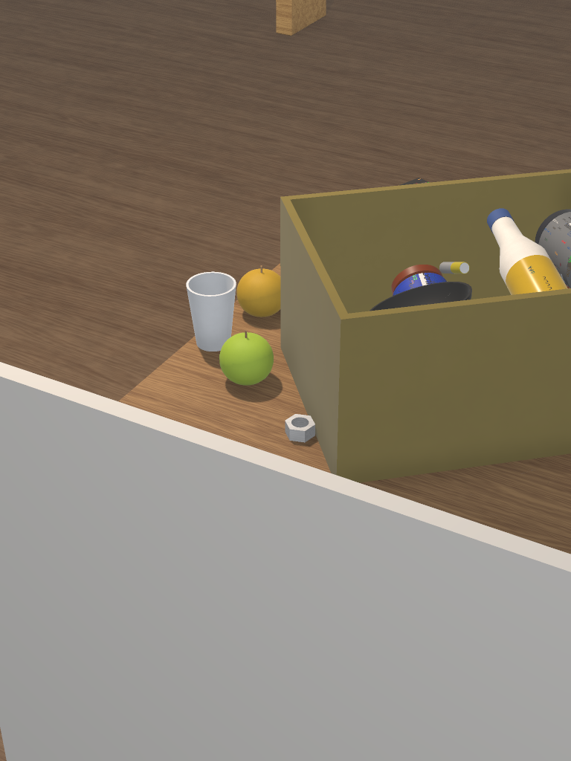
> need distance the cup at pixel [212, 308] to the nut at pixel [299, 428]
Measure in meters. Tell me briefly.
0.23 metres
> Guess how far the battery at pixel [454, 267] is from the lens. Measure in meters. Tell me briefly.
Somewhere near 1.51 metres.
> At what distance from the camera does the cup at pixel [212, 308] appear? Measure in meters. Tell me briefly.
Looks like 1.60 metres.
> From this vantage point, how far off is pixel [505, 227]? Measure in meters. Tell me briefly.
I'd estimate 1.52 metres.
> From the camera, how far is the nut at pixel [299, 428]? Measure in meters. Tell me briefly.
Approximately 1.48 metres.
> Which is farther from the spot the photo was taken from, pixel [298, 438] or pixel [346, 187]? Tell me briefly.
It would be pixel [346, 187].
